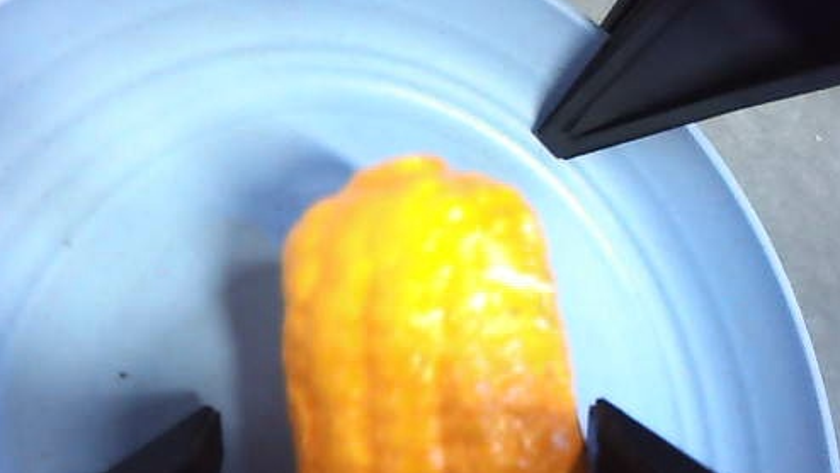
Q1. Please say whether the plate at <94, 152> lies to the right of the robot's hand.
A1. nope

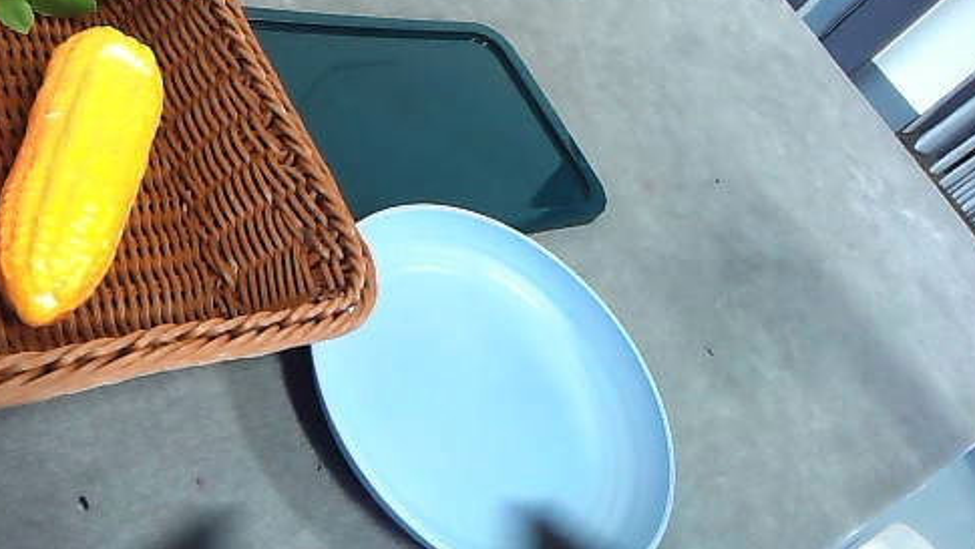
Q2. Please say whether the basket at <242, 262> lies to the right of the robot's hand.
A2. nope

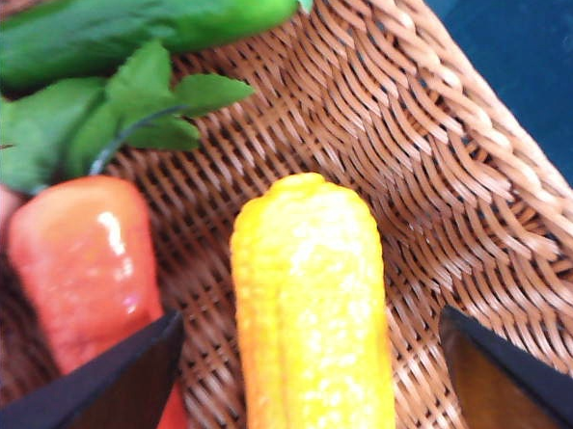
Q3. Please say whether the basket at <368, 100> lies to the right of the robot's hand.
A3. yep

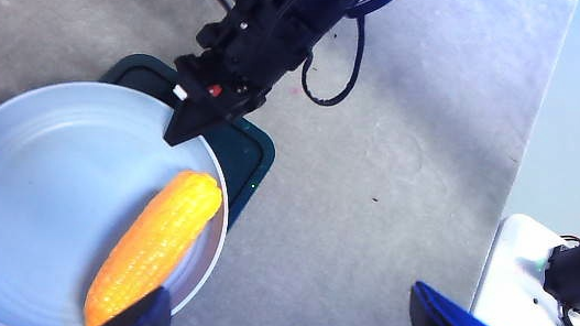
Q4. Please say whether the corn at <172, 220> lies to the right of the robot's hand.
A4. nope

